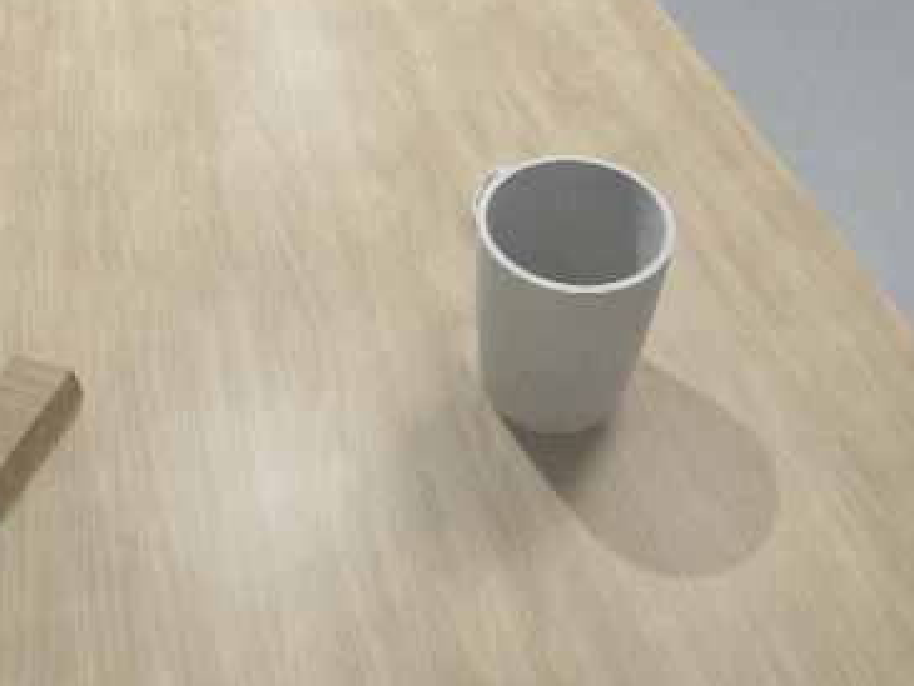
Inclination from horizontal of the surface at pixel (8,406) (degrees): 0
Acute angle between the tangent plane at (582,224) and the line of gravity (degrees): 2
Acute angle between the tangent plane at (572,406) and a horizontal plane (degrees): 85
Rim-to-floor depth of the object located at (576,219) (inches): 4.1
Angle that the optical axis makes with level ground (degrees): 51
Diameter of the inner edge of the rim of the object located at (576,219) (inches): 3.1
